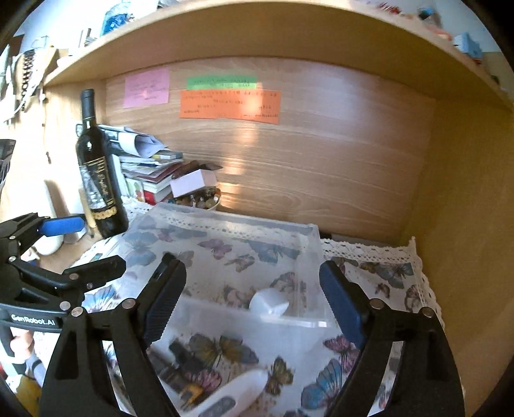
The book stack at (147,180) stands twelve centimetres high.
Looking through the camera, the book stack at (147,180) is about thirty-two centimetres away.
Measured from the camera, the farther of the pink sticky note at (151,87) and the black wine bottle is the pink sticky note.
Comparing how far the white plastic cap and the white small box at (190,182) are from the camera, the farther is the white small box.
